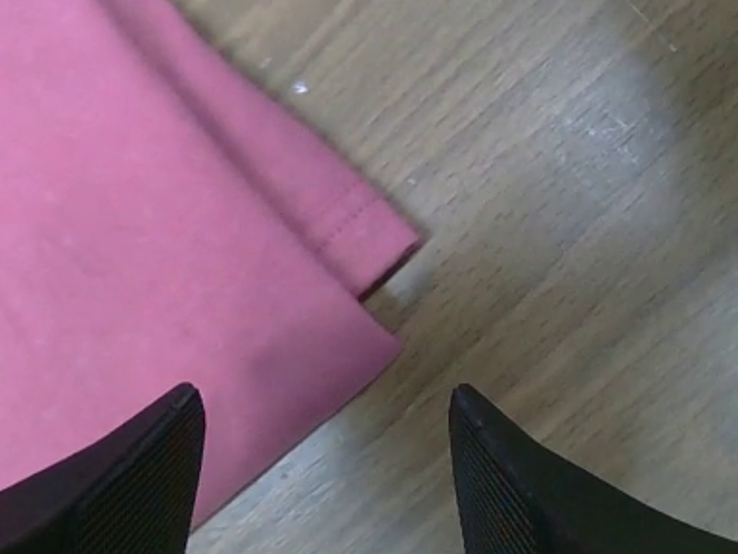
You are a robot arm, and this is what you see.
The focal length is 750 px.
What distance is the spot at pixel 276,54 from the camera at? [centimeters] 17.7 centimeters from the camera.
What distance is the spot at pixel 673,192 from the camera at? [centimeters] 15.7 centimeters from the camera.
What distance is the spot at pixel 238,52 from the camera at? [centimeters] 17.9 centimeters from the camera.
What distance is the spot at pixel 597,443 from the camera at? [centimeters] 16.3 centimeters from the camera.
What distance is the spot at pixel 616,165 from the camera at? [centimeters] 15.9 centimeters from the camera.
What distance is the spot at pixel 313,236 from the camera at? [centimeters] 16.3 centimeters from the camera.
